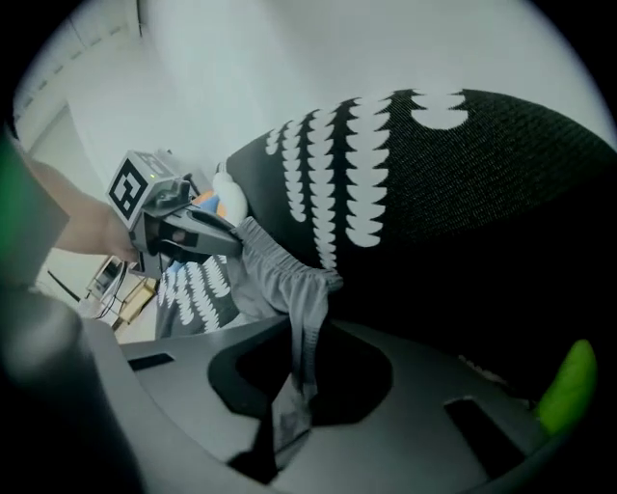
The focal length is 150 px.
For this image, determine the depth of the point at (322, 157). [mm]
Close to 161 millimeters.
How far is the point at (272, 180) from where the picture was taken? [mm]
Somewhere near 278 millimeters.
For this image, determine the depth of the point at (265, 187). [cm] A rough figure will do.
Roughly 31 centimeters from the viewpoint.
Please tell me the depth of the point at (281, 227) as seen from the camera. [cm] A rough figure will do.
I'd say 34 centimeters.
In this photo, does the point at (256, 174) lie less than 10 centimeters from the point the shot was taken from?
No.
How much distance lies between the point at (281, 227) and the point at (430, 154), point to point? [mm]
My estimate is 308 millimeters.
